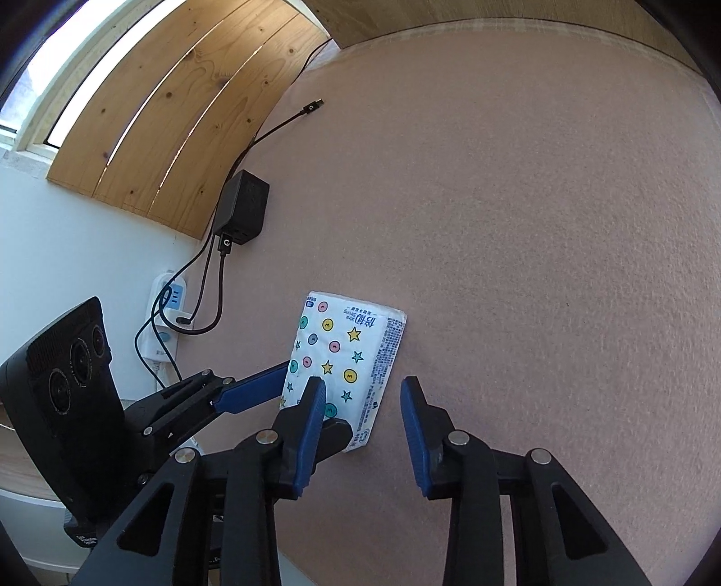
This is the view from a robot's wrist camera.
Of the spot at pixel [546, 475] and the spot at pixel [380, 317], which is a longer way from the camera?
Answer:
spot at pixel [380, 317]
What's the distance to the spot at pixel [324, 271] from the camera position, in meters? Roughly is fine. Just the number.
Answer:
0.19
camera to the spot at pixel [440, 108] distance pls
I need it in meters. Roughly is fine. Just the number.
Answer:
0.16
